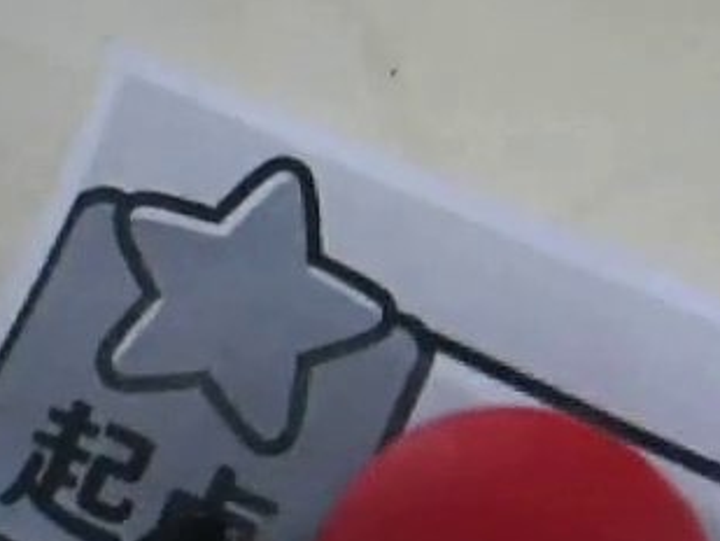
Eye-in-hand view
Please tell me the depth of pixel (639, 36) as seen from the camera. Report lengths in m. Around 0.154 m
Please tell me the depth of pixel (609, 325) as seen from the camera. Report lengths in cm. Around 14.8 cm
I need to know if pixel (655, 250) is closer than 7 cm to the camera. No
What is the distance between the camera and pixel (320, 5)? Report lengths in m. Around 0.163 m
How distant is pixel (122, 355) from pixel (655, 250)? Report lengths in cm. Around 7.3 cm
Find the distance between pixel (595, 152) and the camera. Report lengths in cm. Around 15.2 cm
